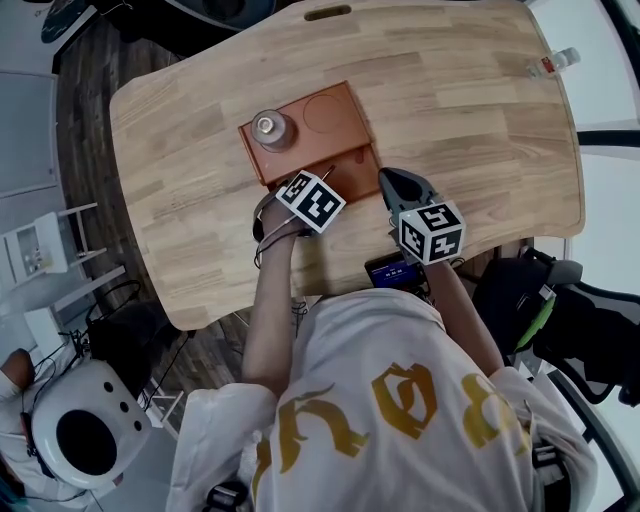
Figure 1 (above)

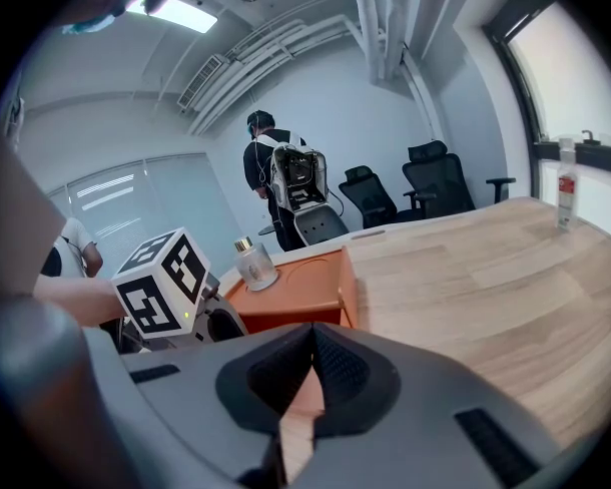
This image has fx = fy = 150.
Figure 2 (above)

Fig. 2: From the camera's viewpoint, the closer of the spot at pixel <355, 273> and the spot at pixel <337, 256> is the spot at pixel <337, 256>.
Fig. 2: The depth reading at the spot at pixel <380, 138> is 145.5 cm.
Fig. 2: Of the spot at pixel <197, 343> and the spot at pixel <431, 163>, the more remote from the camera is the spot at pixel <431, 163>.
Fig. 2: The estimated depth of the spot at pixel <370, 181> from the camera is 151.4 cm.
